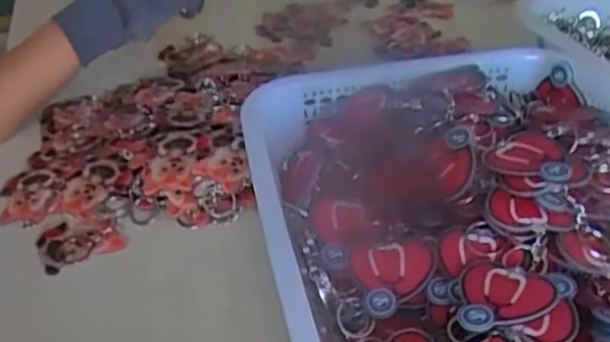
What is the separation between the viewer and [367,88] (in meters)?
0.529

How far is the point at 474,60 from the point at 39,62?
14.94 inches

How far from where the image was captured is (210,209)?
513 mm

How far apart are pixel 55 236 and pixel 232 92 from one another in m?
0.201

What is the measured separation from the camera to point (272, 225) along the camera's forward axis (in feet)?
1.560

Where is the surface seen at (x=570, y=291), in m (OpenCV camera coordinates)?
(0.147, 0.067, 0.393)

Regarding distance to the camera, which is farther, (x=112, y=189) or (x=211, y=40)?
(x=211, y=40)

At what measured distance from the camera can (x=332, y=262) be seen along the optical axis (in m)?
0.440

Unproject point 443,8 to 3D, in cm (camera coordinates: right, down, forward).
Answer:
(15.4, -18.1, 79.0)

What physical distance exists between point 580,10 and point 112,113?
439 mm

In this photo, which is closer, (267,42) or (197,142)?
(197,142)

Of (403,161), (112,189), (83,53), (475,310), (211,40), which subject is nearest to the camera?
(475,310)

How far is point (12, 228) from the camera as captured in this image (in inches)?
20.30

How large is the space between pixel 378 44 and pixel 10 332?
1.539 ft

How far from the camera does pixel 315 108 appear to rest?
533mm

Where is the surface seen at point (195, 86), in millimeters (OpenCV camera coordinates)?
(-101, -78, 635)

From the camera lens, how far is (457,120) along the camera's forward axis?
488 millimetres

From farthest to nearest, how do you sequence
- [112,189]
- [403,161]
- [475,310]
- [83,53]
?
[83,53] → [112,189] → [403,161] → [475,310]

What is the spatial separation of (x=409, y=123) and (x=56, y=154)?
29.7 centimetres

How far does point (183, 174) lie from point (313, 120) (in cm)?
10.7

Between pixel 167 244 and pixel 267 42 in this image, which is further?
pixel 267 42

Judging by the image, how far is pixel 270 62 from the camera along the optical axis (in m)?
0.727

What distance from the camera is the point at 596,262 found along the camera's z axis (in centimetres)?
40.4
